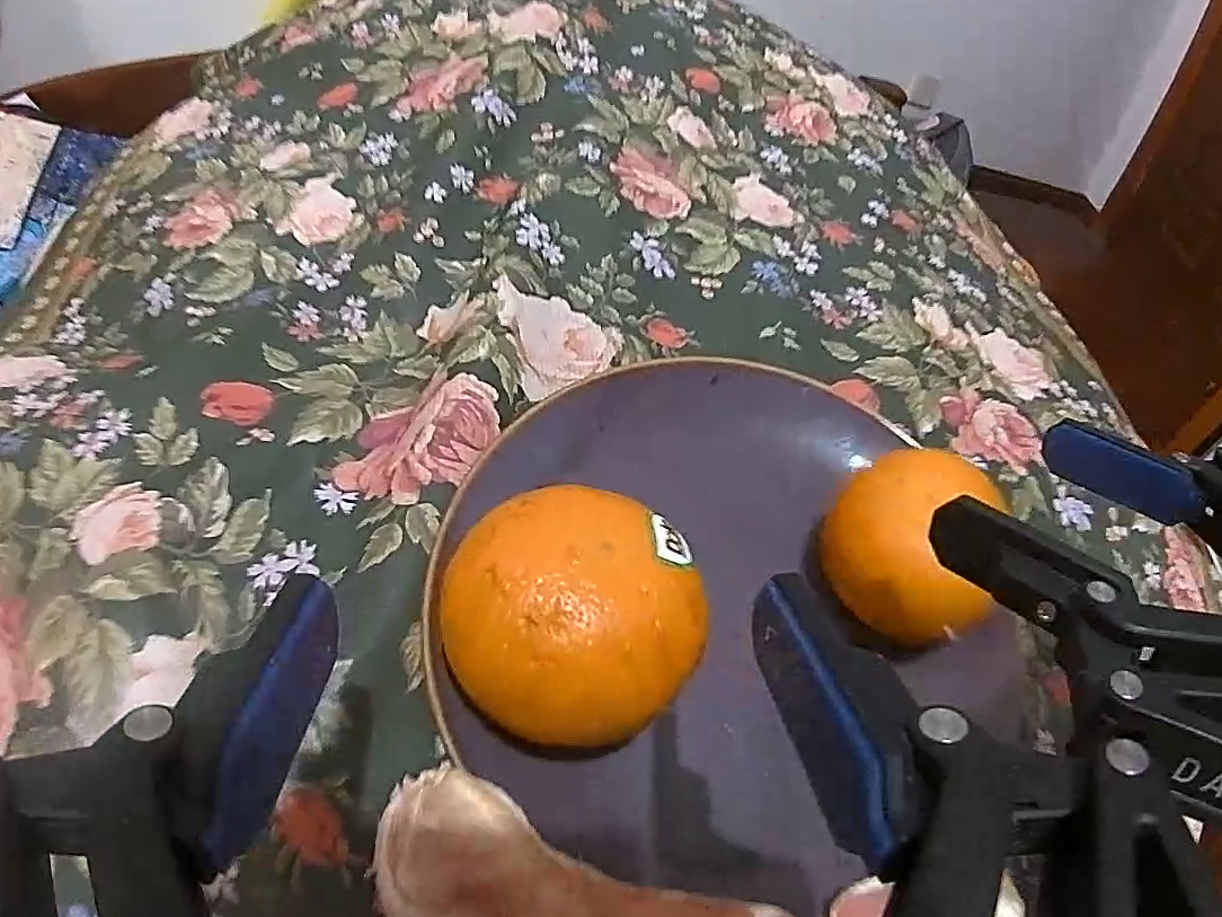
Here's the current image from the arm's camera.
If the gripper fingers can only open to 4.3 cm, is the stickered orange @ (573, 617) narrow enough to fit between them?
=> No
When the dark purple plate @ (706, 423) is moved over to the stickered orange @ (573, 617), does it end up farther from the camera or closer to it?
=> Closer
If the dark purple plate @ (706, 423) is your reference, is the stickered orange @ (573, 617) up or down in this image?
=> Down
